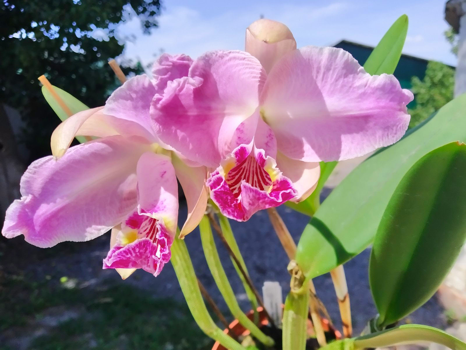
width of the ruffled pink petal seen at x=332, y=106 ... 2.3 in
gripper opening for the green stem seen at x=241, y=261 ... 0.4 in
which farther the thick green leaf seen at x=372, y=66 or the frilled lip edge seen at x=248, y=197 ... The thick green leaf
more remote of the green stem seen at x=241, y=261 and the ruffled pink petal seen at x=332, y=106 ... The green stem
